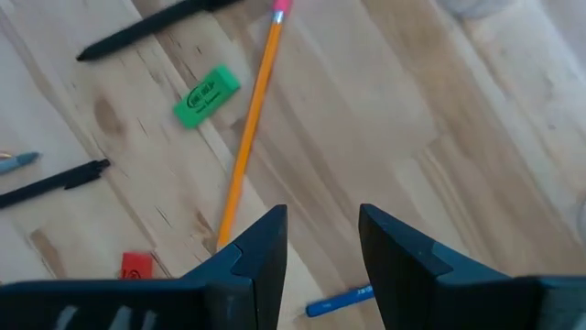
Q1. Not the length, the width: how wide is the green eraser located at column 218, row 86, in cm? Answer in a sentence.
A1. From the image, the width of the green eraser located at column 218, row 86 is estimated at 2.1 centimeters.

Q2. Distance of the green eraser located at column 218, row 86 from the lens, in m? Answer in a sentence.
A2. Relative to the camera, the green eraser located at column 218, row 86 sits at a depth of 0.206 meters.

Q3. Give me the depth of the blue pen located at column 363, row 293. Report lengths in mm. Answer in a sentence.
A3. The blue pen located at column 363, row 293 lies at roughly 208 millimeters from the camera.

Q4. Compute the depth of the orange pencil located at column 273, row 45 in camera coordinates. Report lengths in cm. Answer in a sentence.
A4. The orange pencil located at column 273, row 45 has a depth from the camera of 20.1 centimeters.

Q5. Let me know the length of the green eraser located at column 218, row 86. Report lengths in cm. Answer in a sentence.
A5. The real-world length of the green eraser located at column 218, row 86 comes to approximately 4.9 centimeters.

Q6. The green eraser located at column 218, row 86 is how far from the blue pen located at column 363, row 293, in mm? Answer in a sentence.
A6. In the real scene, the blue pen located at column 363, row 293 and the green eraser located at column 218, row 86 are separated by 177 millimeters, point to point.

